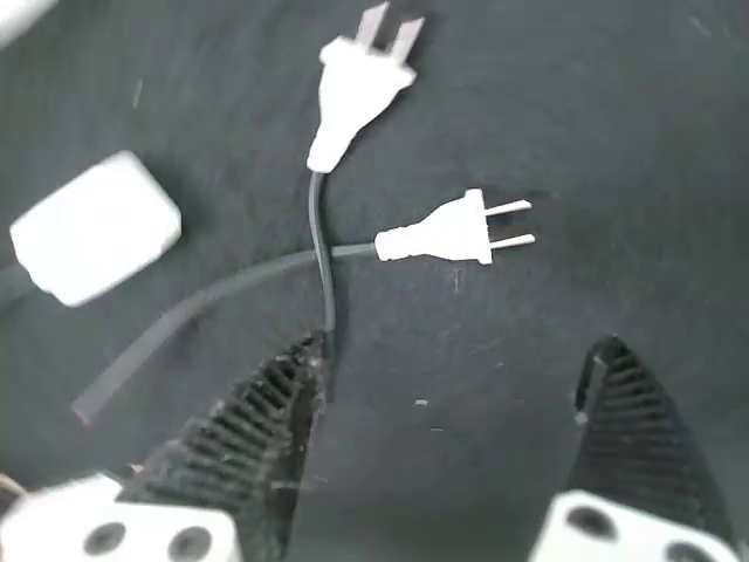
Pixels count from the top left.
How much length does the socket at pixel column 94, row 228 have? (Unit: inches) 2.1 inches
In this picture, how far from the camera is the socket at pixel column 94, row 228? (Unit: inches) 6.8 inches
I'm curious how wide the socket at pixel column 94, row 228 is. (Unit: inches) 1.5 inches
